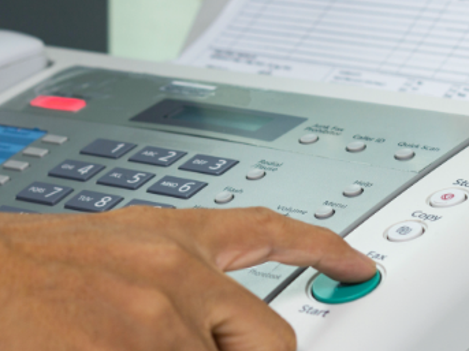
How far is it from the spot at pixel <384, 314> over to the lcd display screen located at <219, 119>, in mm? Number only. 193
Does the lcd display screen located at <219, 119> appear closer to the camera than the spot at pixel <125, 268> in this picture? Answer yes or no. No.
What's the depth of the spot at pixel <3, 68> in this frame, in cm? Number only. 66.8
